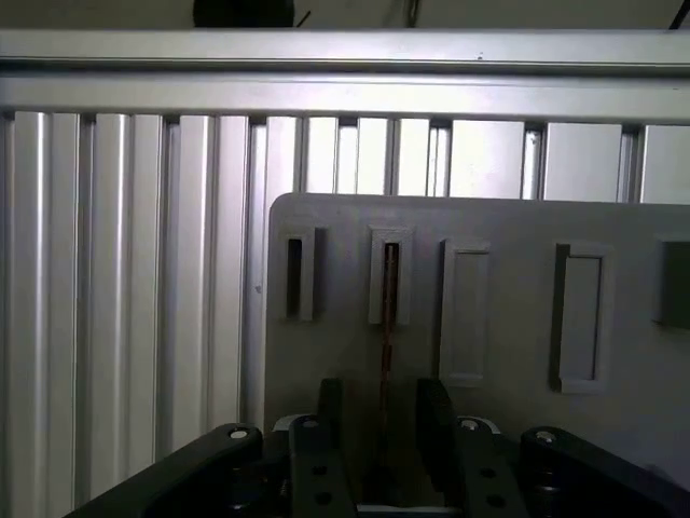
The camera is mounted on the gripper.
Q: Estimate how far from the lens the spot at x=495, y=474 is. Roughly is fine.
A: approximately 9 cm
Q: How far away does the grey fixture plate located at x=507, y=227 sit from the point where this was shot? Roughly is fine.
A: approximately 17 cm
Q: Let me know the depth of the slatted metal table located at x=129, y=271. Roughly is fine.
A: approximately 20 cm
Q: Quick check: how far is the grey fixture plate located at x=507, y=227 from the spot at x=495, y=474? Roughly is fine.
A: approximately 11 cm
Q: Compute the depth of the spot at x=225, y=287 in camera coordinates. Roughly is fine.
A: approximately 19 cm
